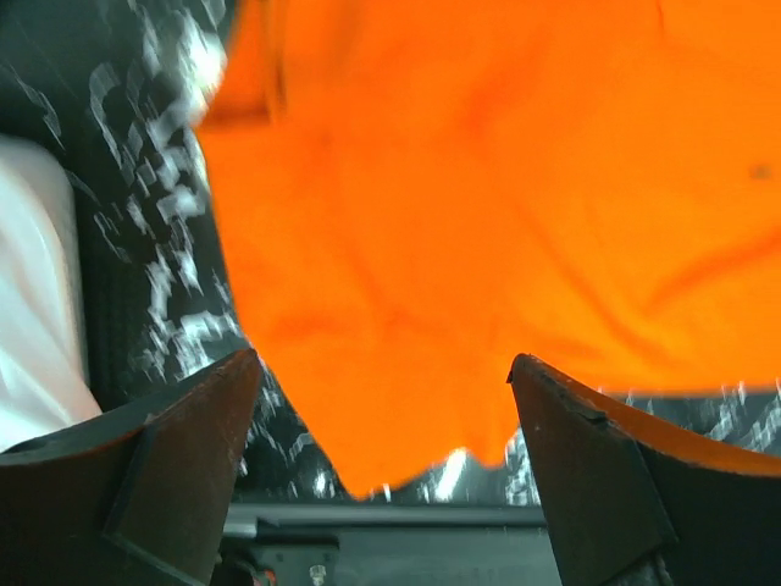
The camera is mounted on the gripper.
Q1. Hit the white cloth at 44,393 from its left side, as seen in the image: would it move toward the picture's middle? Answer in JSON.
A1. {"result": "yes"}

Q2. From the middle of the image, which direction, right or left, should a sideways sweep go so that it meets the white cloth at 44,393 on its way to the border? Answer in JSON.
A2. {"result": "left"}

